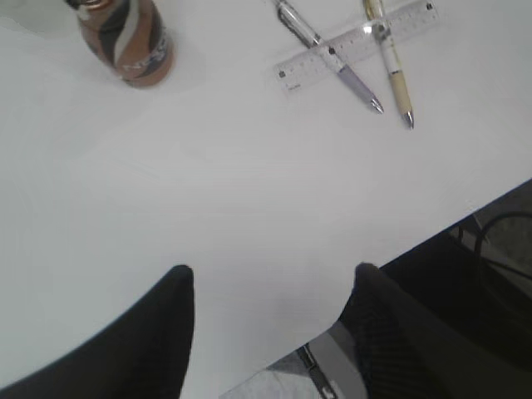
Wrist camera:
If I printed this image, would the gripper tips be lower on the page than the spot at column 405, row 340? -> No.
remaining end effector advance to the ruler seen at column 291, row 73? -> It's 0.283 meters.
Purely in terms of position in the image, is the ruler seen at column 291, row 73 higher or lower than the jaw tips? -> In the image, the ruler seen at column 291, row 73 appears higher than the jaw tips.
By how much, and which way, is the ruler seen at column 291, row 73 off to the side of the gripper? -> 0.019 meters right, more or less.
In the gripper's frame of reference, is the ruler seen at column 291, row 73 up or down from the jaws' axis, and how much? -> Shift 0.035 meters up.
